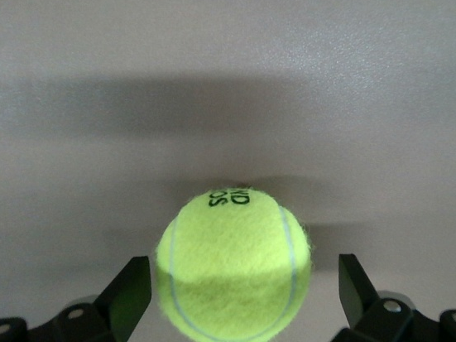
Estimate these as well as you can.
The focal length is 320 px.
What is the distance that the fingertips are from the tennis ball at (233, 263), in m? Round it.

0.05

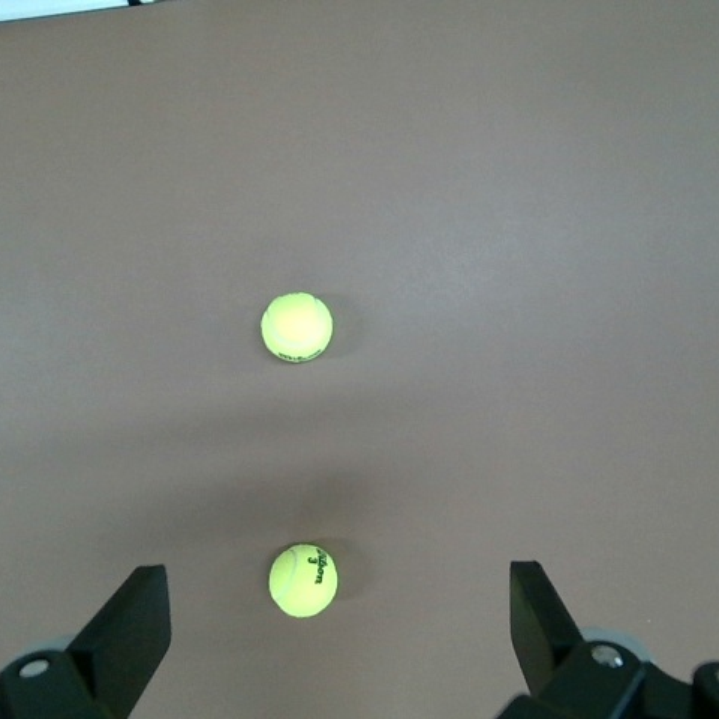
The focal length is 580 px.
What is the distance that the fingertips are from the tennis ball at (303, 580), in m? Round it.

0.42

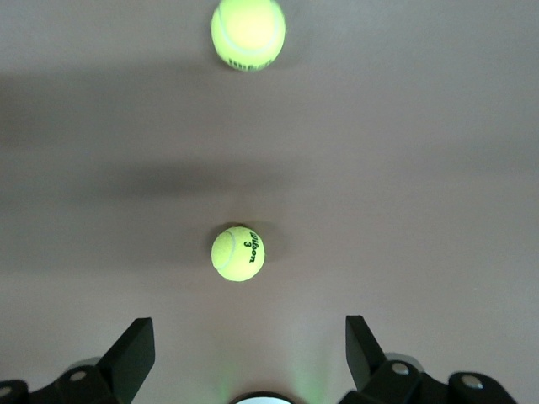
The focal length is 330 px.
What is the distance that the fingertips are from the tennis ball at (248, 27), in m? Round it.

0.24

